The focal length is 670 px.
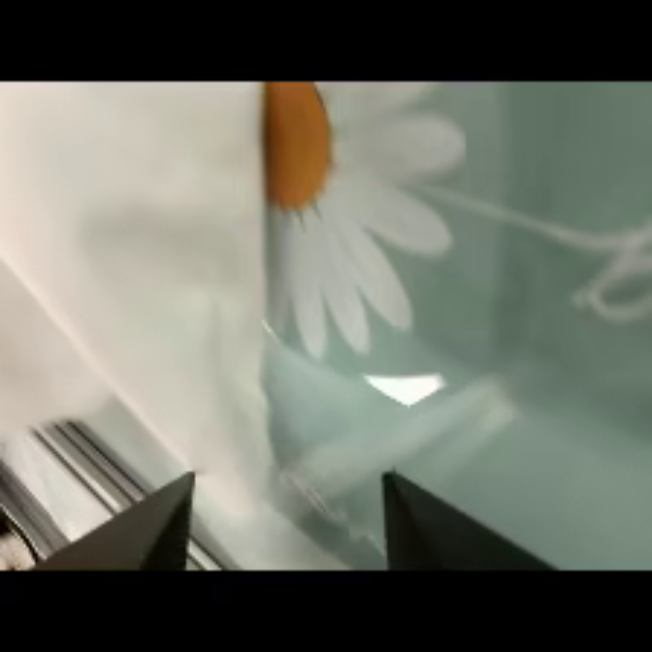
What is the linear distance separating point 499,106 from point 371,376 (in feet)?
0.29

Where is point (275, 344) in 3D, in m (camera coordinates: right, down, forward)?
(-0.003, -0.006, 0.234)

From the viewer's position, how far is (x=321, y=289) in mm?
208

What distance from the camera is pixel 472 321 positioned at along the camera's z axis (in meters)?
0.17

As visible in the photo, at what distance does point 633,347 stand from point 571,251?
24 mm

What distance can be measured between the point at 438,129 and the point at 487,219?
24mm

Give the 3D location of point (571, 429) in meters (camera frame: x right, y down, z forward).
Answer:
(0.069, 0.016, 0.159)

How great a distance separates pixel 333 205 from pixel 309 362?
0.182 ft

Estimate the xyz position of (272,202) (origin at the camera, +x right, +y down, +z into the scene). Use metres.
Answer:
(-0.003, -0.051, 0.211)

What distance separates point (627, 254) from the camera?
0.447ft

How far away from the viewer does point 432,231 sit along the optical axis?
0.555 feet

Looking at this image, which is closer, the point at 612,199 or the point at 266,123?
the point at 612,199

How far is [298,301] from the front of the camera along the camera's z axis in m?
0.22

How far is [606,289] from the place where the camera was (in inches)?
5.57

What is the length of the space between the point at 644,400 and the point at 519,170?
0.185 ft

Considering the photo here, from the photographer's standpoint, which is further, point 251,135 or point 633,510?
point 251,135

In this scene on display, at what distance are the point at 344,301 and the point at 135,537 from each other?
3.70 inches

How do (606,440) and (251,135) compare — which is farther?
(251,135)

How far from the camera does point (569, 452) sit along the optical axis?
161mm

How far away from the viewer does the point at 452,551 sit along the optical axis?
0.14 meters

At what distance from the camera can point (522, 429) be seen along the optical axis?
16.9 cm
